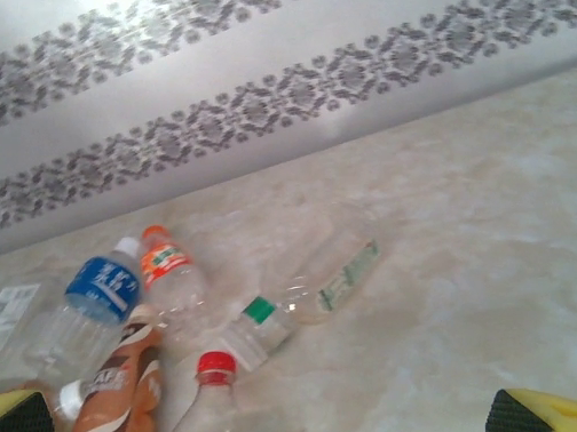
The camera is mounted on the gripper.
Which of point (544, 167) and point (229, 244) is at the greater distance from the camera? Point (229, 244) is the farther one.
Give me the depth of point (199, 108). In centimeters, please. The camera is 54.1 cm from point (199, 108).
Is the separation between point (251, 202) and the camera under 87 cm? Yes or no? Yes
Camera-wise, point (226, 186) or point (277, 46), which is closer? Point (277, 46) is nearer the lens.
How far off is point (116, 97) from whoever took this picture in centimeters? It's roughly 52.8 cm from the lens.
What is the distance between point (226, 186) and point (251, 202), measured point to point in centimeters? Around 6.1 cm.
